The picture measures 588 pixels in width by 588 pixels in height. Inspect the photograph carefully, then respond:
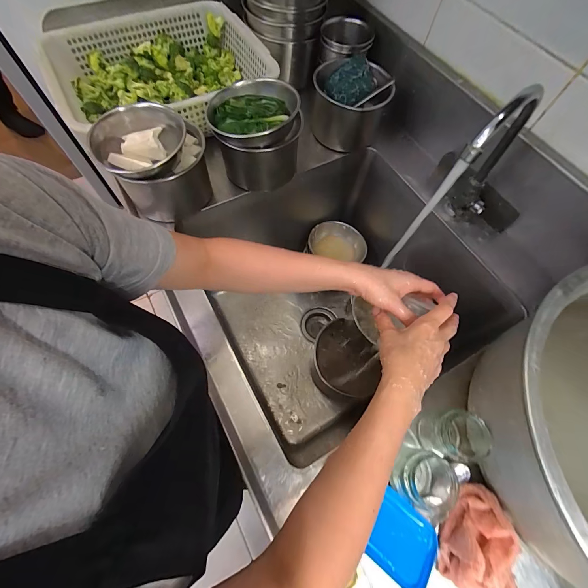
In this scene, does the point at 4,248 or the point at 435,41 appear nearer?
the point at 4,248

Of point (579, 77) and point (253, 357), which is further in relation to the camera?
point (253, 357)

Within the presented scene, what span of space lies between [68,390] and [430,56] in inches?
31.05

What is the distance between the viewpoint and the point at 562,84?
468 millimetres

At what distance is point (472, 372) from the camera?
1.519 feet

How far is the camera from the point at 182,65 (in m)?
0.683

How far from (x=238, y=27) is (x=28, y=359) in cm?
81.3

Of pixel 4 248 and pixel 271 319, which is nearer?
pixel 4 248

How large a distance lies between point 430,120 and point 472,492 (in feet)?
2.429

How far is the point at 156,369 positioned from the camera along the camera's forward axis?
25.1 centimetres

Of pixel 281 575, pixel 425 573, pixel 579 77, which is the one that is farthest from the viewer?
pixel 579 77

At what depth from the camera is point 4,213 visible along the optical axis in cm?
16.9

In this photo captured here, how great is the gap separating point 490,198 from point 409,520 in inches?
23.19

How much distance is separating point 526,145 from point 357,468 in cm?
61.7

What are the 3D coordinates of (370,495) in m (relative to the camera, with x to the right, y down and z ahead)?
(0.068, 0.180, 0.261)

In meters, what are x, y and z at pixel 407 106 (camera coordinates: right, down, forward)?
(0.268, -0.444, 0.693)

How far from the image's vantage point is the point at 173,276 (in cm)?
35.1

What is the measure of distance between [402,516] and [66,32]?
106.5 centimetres

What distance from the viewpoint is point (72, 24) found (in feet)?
1.989

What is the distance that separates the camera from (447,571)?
371 mm

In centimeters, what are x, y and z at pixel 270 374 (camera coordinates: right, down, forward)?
(-6.7, 22.4, 81.9)

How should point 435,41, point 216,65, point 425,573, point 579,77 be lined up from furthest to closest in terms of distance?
point 216,65 → point 435,41 → point 579,77 → point 425,573

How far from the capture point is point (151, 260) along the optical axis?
0.288m
